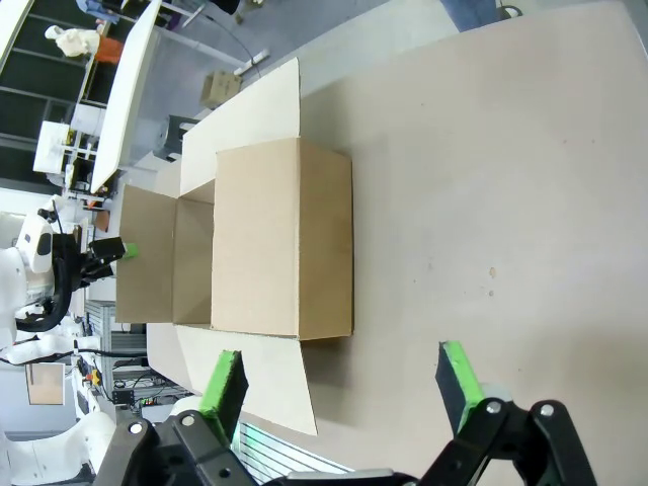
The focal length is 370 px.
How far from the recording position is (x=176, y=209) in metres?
0.68

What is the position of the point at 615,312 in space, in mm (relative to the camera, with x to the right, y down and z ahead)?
(277, 58, 268)

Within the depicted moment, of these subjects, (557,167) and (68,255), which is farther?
(68,255)

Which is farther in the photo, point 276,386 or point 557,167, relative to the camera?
point 276,386

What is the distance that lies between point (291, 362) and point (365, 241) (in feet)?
0.60

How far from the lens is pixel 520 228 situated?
1.130 ft

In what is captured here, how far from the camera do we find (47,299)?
421mm

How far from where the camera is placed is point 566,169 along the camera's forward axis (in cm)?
31.1

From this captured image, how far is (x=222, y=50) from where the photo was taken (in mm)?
2625

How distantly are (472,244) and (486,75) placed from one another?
206 mm

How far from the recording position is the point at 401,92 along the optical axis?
45.8cm

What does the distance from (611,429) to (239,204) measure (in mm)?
500

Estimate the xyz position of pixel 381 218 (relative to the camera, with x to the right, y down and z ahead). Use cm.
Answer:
(7.3, -4.3, 46.8)

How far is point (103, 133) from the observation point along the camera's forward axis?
1838 mm

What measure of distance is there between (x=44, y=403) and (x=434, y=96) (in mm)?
3137

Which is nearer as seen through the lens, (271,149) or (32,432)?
(271,149)

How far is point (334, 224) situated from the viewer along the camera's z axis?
1.542ft

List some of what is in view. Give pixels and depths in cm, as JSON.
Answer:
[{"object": "box", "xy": [274, 243], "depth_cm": 42.7}]
